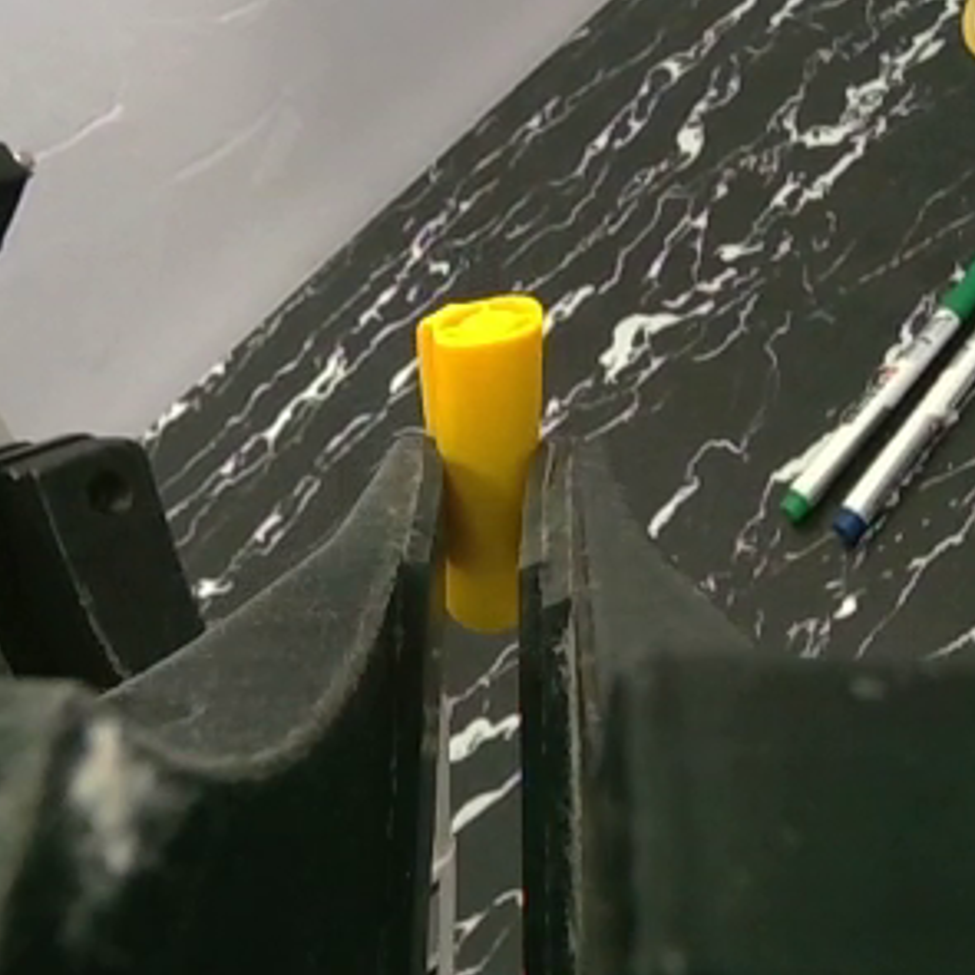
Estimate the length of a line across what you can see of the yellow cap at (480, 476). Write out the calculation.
True size ≈ 3.7 cm
Edges: (480, 302), (480, 629)
Size in pixels = 629 - 302 = 327 px
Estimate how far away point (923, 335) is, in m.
0.487
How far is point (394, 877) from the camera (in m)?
0.086
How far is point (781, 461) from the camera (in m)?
0.491
